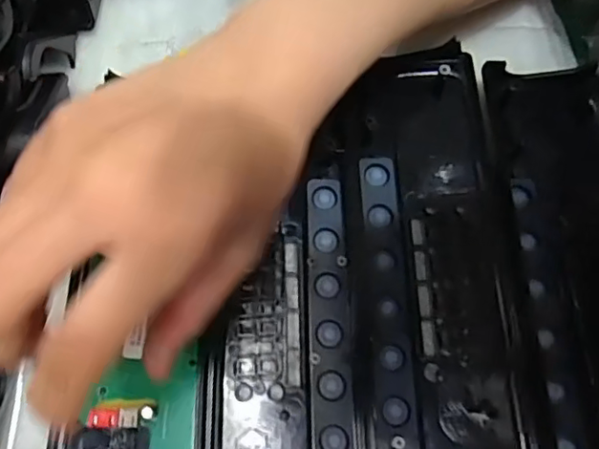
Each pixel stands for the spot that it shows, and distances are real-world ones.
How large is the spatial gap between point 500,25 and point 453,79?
0.165 feet

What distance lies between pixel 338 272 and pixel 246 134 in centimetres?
11.7

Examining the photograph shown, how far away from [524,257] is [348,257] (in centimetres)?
8.1

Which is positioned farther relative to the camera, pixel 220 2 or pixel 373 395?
pixel 220 2

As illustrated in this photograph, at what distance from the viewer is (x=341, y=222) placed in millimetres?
286

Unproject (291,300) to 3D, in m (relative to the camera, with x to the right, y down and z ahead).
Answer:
(-0.004, 0.034, 0.279)

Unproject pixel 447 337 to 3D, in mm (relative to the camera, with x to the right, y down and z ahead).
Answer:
(66, 49, 273)

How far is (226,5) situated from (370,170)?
136 mm

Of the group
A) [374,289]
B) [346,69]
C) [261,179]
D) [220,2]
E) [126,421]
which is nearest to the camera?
[261,179]

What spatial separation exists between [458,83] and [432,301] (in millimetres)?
118

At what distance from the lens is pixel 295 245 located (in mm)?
287

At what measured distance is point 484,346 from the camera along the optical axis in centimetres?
27.1

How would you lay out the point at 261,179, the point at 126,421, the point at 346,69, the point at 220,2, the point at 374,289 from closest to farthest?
the point at 261,179, the point at 346,69, the point at 126,421, the point at 374,289, the point at 220,2

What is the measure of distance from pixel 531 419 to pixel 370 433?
0.224ft

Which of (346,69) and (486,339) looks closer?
(346,69)

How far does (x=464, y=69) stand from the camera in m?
0.307

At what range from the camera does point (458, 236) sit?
286 millimetres

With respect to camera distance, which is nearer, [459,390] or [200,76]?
[200,76]

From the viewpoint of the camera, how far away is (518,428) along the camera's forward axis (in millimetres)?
261

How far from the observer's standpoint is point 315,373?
0.267 metres

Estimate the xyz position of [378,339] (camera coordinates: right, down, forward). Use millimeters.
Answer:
(35, 50, 271)

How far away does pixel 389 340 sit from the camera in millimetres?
272

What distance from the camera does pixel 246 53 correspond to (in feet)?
0.642
